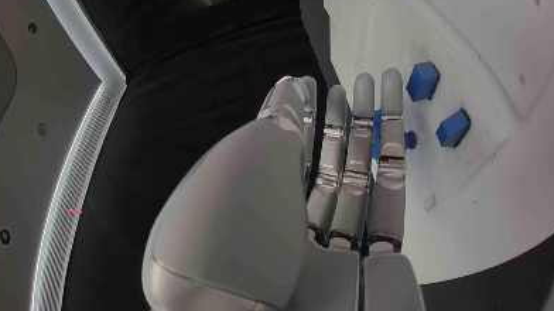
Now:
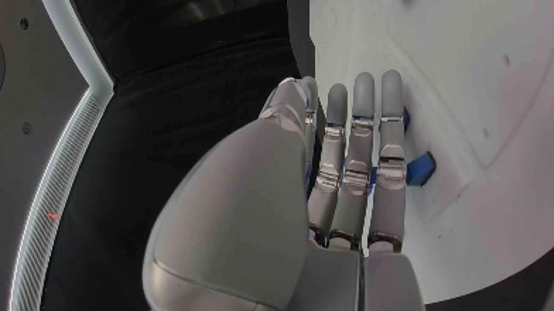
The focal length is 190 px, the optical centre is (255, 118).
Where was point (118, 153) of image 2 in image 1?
[133, 145]
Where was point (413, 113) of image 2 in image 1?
[442, 69]
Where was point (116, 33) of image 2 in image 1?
[125, 27]
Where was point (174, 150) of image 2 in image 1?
[189, 137]
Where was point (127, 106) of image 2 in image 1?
[141, 98]
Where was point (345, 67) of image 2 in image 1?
[363, 34]
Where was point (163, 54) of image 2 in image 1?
[173, 43]
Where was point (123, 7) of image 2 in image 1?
[130, 1]
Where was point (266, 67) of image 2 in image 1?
[278, 47]
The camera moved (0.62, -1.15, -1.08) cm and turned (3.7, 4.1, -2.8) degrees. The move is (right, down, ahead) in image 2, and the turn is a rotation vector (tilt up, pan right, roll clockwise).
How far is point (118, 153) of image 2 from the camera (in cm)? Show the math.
Match in image 1: (133, 145)
Lens distortion: too large to triangulate
Depth by eye ≈ 99.9 cm
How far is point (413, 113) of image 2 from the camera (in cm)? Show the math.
Match in image 1: (442, 69)
Lens distortion: too large to triangulate
Depth by eye ≈ 10.8 cm
